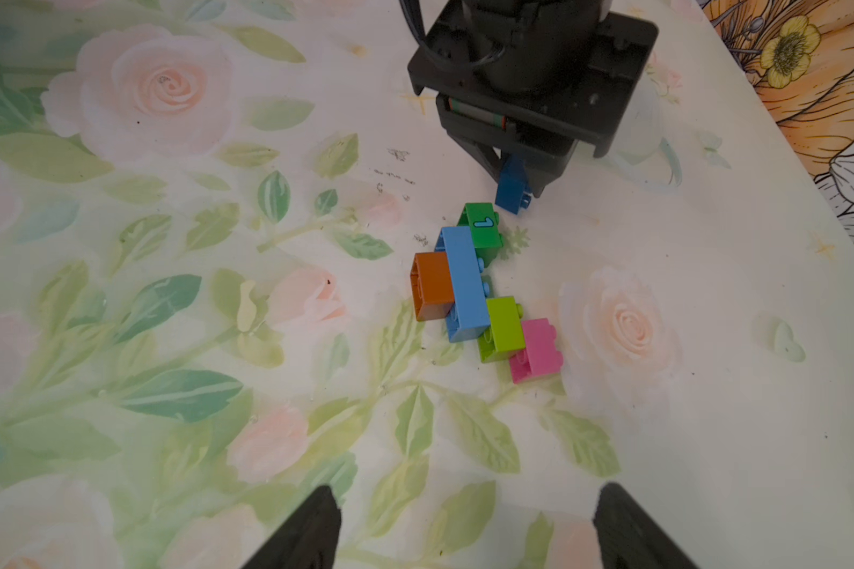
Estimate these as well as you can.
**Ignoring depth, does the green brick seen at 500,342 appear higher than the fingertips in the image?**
Yes.

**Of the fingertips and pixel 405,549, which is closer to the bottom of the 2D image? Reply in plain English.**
Pixel 405,549 is closer to the bottom edge than the fingertips.

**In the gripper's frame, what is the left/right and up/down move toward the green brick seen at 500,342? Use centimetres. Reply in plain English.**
To line the gripper up with the green brick seen at 500,342 in its own frame, it should move 1.8 centimetres to the right and 3.2 centimetres down.

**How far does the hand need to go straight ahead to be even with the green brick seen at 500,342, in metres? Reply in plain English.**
Counting only the direction the gripper points, the green brick seen at 500,342 is ahead of the jaw tips by 0.115 metres.

